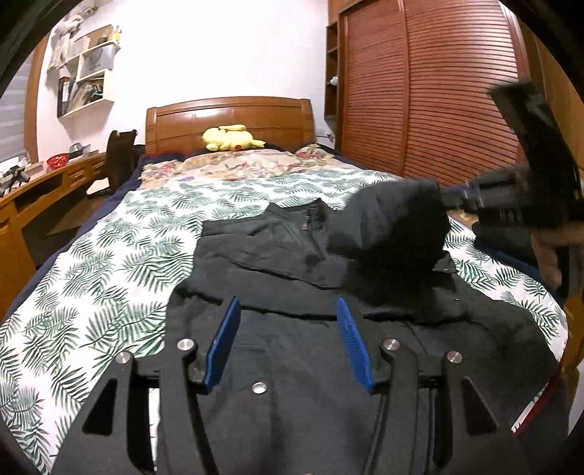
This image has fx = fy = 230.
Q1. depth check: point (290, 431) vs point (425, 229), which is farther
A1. point (425, 229)

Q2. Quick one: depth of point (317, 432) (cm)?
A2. 14.1 cm

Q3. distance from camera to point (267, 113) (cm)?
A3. 165.9 cm

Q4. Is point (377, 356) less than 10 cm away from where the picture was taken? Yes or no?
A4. yes

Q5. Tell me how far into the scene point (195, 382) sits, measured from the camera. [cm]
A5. 6.0 cm

